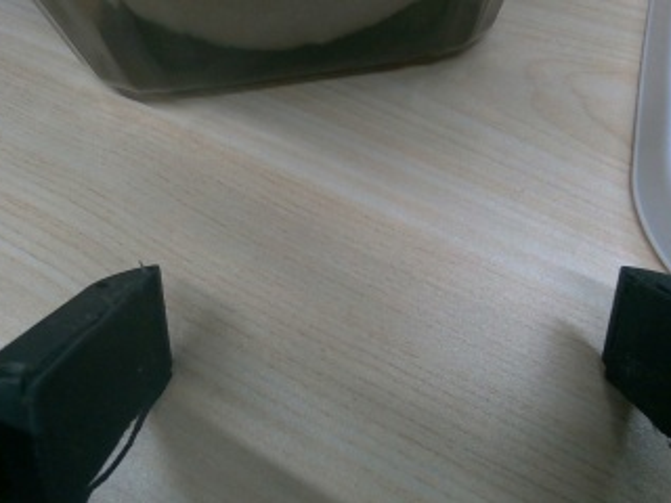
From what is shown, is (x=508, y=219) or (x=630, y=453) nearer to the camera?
(x=630, y=453)

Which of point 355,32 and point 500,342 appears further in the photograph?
point 355,32

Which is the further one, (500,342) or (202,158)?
(202,158)

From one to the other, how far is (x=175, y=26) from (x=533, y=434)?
12.0 cm

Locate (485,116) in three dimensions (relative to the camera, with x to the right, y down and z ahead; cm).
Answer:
(4.2, -3.8, 12.7)

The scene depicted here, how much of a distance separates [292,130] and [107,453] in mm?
89

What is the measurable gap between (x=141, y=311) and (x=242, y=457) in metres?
0.037

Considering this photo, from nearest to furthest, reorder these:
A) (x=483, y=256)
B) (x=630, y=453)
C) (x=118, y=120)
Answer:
(x=630, y=453), (x=483, y=256), (x=118, y=120)

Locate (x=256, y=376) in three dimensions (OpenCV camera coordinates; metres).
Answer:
(-0.016, 0.026, 0.096)

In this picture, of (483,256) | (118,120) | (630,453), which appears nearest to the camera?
(630,453)

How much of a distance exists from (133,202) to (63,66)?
0.194 ft

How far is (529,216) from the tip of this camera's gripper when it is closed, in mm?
40

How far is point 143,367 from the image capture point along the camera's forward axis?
0.243 ft

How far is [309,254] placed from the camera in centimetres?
10.9

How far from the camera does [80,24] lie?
0.106 m

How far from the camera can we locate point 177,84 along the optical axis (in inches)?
4.91

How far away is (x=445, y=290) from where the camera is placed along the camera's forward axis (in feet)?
0.341

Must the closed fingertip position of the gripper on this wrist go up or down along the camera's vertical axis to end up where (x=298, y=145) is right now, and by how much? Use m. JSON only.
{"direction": "up", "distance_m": 0.035}

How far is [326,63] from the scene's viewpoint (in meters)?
0.127

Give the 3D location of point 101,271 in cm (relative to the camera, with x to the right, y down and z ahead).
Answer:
(-5.5, 0.5, 10.8)

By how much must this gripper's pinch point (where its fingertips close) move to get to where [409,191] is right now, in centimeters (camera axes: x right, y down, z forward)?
(0.8, -2.2, 0.4)

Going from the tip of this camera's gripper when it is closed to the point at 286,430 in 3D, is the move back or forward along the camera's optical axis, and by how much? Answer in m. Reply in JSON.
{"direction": "back", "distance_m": 0.021}

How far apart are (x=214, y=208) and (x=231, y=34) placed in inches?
1.71

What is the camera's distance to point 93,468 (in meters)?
0.063

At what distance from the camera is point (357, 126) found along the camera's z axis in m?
0.126

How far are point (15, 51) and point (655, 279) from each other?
0.180 m

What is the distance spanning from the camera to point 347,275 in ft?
0.348
